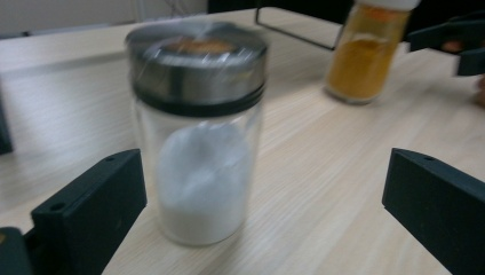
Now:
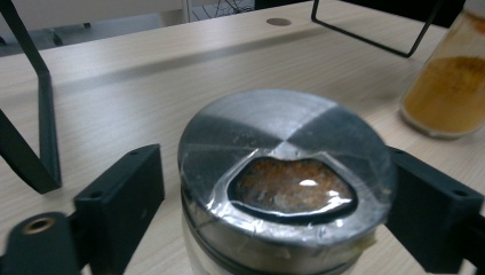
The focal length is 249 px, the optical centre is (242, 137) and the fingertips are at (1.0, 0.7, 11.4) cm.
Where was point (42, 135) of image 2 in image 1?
out of view
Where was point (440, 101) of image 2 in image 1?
[350, 73]
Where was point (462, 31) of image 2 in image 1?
[358, 19]
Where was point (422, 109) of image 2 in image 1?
[340, 81]
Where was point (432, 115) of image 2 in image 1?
[347, 84]
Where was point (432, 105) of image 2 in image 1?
[346, 77]
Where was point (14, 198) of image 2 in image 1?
out of view
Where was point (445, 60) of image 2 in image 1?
[350, 42]
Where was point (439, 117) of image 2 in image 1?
[352, 84]
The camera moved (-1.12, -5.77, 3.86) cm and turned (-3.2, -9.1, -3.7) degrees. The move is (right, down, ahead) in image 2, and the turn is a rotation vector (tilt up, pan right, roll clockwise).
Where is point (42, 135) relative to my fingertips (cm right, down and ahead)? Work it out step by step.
Same point in image 1: out of view, so can't triangulate
Depth ~ 26.0 cm
Right of the camera ~ -21.1 cm
Down from the camera ~ -0.2 cm
Offset = (right, down, depth) - fingertips = (-21.1, -0.2, 26.0) - (1.0, 0.7, 11.4) = (-22.1, -0.9, 14.6) cm
Between the fingers? no
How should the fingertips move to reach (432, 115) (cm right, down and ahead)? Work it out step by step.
Same point in image 1: (347, 84)
Lens distortion: small
With the camera's turn undone = (347, 84) rotated by (3.2, 9.1, 3.7) degrees = (403, 73)
Shift in y = 73 - 115 = -42 px
Pixels from centre = 73 - 137 = -64 px
Depth = (focal length * move down - pixels from centre * move ahead) / shift = (249 * (-5.77) - (-64) * 3.86) / (-42) = (-1436.73 - (-247.04)) / (-42) = -1189.69 / (-42) = 28.3 cm
Right of the camera ~ 21.9 cm
Down from the camera ~ -2.6 cm
Offset = (right, down, depth) - fingertips = (21.9, -2.6, 28.3) - (1.0, 0.7, 11.4) = (20.9, -3.3, 16.9) cm
Between the fingers? no
